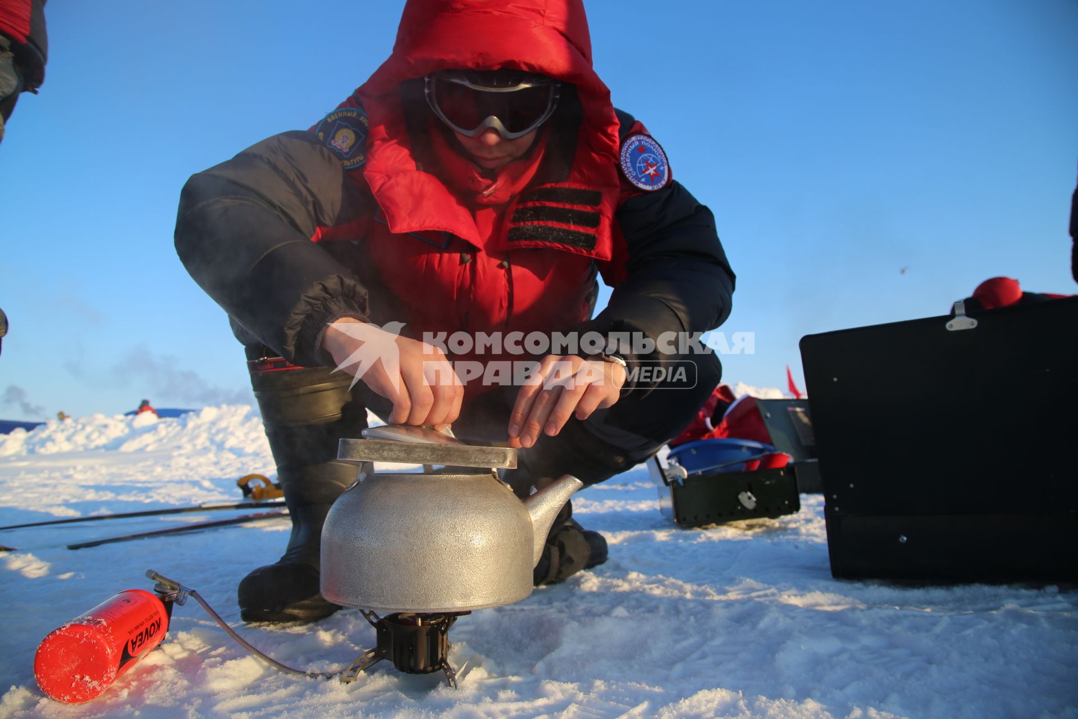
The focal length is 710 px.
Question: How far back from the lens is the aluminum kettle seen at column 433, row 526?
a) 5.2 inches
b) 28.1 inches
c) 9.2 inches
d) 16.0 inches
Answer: b)

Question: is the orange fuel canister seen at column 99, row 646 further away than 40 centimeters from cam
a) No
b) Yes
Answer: b)

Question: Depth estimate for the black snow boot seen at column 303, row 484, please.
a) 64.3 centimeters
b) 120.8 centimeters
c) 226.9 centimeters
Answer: b)

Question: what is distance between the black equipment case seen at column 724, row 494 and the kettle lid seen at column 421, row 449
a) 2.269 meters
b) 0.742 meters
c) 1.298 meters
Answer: c)

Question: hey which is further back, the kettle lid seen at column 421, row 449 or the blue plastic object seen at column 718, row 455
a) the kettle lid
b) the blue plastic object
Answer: b)

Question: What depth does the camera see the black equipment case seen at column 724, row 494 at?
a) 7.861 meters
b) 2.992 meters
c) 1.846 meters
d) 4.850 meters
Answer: c)

